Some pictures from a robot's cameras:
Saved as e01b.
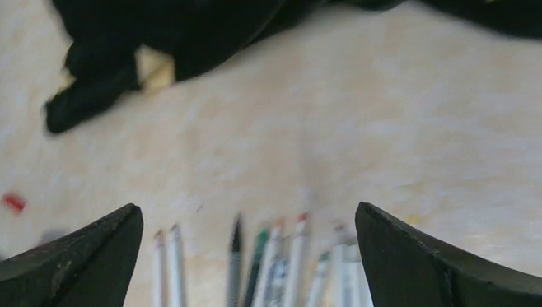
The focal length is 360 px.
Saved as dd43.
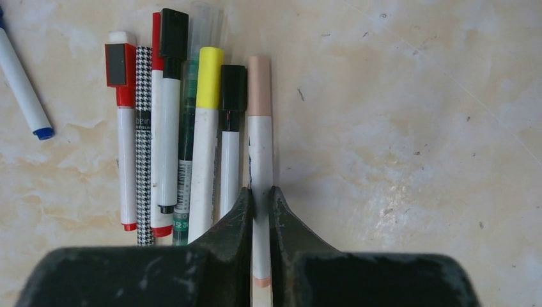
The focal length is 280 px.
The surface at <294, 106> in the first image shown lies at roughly 34 cm from the camera.
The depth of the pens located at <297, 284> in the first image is 31 cm.
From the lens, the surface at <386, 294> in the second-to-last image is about 12 cm away.
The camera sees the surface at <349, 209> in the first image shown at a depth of 31 cm.
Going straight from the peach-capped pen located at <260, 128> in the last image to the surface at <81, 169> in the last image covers 12 cm.
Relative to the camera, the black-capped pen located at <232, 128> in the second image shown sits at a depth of 15 cm.
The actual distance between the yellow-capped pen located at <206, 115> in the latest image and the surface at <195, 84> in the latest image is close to 2 cm.
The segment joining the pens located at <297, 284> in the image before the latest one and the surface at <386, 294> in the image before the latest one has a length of 21 cm.
